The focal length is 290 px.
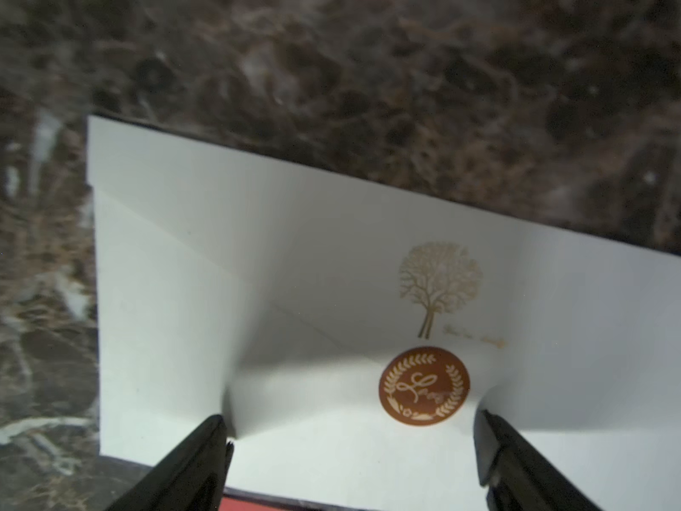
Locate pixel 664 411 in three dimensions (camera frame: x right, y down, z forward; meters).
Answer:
(0.109, 0.049, 0.091)

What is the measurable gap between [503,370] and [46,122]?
150 millimetres

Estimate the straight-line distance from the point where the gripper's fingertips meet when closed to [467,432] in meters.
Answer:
0.041

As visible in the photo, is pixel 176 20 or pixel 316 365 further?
pixel 316 365

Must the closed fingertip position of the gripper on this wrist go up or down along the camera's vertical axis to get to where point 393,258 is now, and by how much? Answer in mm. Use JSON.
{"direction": "up", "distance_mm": 52}

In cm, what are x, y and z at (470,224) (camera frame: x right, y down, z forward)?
(3.7, -0.8, 8.1)

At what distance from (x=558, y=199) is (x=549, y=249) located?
0.52 inches

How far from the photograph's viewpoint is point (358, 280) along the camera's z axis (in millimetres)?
87

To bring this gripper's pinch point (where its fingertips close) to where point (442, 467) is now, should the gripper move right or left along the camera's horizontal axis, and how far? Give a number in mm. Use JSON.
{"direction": "right", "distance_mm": 34}

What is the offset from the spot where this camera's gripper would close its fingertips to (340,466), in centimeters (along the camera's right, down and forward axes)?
(-0.4, 2.0, 1.1)

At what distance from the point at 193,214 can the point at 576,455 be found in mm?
148

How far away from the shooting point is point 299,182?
0.081 meters

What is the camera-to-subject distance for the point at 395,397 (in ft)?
0.314

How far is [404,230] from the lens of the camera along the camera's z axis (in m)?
0.082

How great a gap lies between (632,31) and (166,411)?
171 millimetres

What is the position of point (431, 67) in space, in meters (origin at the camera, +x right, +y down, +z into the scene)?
(0.023, -0.044, 0.072)

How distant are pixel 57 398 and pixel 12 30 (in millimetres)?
106

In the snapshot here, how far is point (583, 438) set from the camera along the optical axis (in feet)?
0.312

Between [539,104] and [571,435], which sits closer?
[539,104]

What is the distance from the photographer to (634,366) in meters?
0.088

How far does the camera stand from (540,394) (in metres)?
0.092

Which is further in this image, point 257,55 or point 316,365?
point 316,365

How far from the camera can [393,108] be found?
7.5 centimetres

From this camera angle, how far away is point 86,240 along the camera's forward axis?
90mm

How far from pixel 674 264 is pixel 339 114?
0.340 ft
